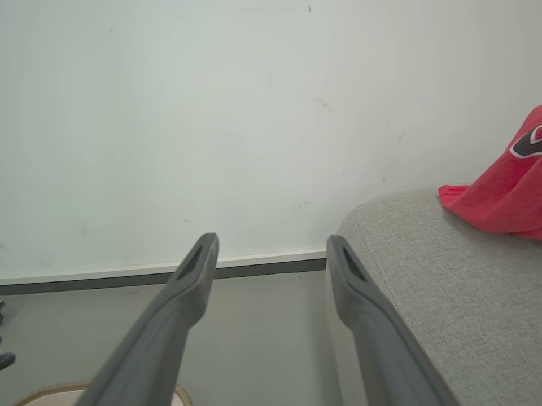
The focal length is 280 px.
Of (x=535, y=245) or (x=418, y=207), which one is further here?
(x=418, y=207)

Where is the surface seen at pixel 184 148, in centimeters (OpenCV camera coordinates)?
(-19.1, -12.0, 61.6)

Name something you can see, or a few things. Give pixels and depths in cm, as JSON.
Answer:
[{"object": "seat", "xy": [480, 316], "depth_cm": 19.8}]

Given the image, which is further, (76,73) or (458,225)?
(76,73)

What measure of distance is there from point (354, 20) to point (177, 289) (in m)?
0.574

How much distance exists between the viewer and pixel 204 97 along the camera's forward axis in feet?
1.858

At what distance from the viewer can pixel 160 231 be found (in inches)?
28.21

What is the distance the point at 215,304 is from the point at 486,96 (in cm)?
77.3

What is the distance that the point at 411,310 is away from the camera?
0.230m

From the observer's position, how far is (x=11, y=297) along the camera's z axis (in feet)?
2.665

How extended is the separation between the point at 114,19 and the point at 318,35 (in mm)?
368

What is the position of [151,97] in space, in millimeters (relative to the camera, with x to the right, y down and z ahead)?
(-242, -211, 569)

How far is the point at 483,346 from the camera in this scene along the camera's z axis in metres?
0.180

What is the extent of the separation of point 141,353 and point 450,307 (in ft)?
0.789

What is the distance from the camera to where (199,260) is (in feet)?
0.304

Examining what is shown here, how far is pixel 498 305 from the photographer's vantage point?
7.80 inches

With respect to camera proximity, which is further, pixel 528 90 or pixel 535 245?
pixel 528 90

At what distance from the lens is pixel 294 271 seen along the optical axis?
0.767 m
